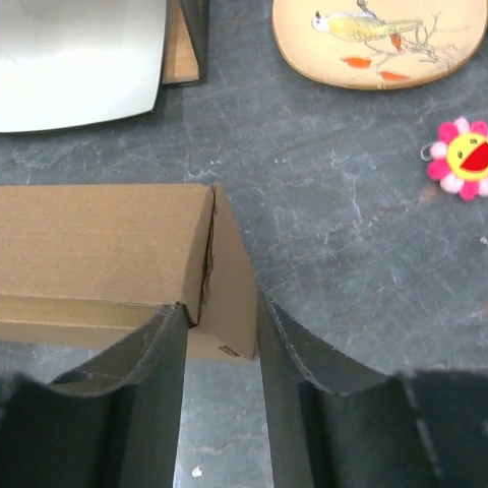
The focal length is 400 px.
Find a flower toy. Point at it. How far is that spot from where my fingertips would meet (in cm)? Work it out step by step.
Where the fingertips would meet: pixel (223, 300), depth ≈ 14.9 cm
Flower toy: pixel (470, 160), depth ≈ 31.7 cm
Ahead = object depth - fingertip depth = 31.7 - 14.9 = 16.8 cm
Right of the fingertips ≈ 19.7 cm
Down from the fingertips ≈ -8.9 cm
Distance = √(ahead² + right² + down²) = √(16.8² + 19.7² + (-8.9)²) = 27.4 cm
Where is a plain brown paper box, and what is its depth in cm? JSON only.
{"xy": [57, 264], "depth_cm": 14.9}
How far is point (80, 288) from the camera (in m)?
0.14
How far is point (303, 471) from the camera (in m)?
0.07
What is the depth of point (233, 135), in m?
0.38
